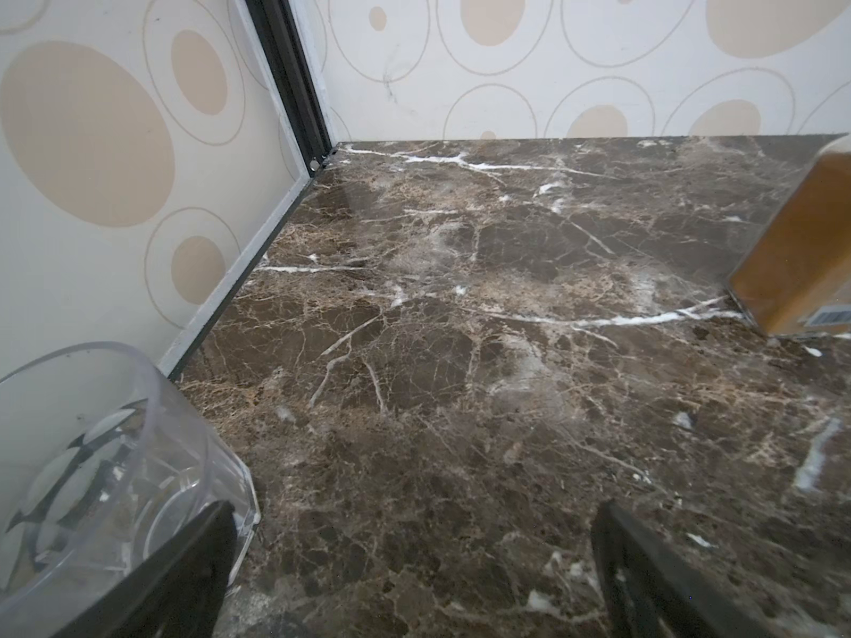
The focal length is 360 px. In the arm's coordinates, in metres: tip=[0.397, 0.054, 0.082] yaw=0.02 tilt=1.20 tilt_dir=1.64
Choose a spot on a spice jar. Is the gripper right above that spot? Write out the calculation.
Spice jar: at (809, 280)
Where the gripper would land: (438, 571)
Offset right in the image ~ 0.179 m
Offset up in the image ~ 0.094 m
Image right, in the arm's axes = (cos(yaw), sin(yaw)) = (cos(0.02), sin(0.02)) = (1.000, 0.020)
Image up, in the arm's axes = (-sin(yaw), cos(yaw)) = (-0.020, 1.000)
Move = offset right * image right + offset up * image up = 0.179 * (1.000, 0.020) + 0.094 * (-0.020, 1.000) = (0.177, 0.098) m
Target = tip + move = (0.397, 0.054) + (0.177, 0.098) = (0.574, 0.152) m
Length of the move = sqrt(0.177**2 + 0.098**2) = 0.202 m
Lined up (within 0.02 m)? 0.202 >= 0.02, so no
